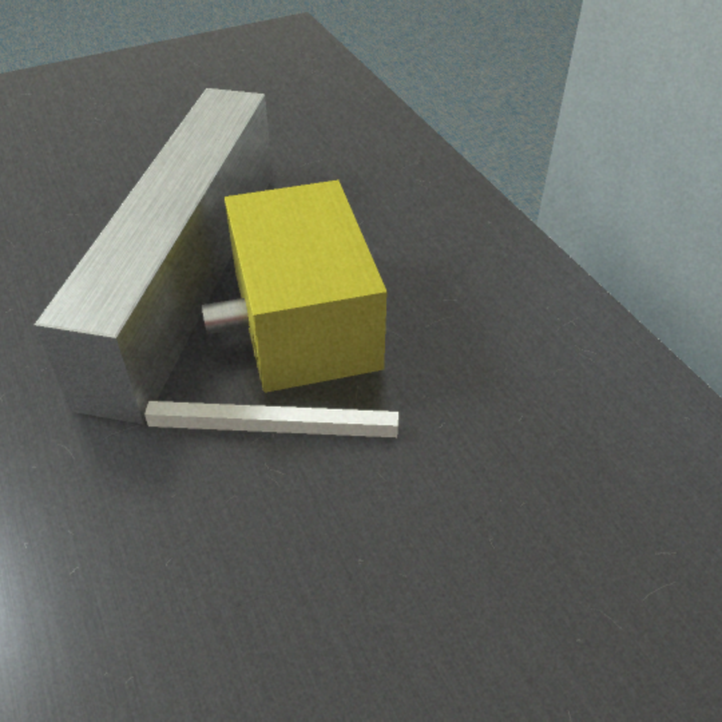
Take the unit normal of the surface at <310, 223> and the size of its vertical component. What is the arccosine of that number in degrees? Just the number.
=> 0
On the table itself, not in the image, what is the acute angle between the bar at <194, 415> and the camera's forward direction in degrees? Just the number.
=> 87
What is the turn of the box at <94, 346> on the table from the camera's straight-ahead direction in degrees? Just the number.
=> 12
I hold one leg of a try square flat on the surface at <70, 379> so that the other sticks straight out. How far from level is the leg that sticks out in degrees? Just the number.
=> 0
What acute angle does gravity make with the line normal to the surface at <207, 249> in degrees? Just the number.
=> 90
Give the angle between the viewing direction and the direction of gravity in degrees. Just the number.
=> 43
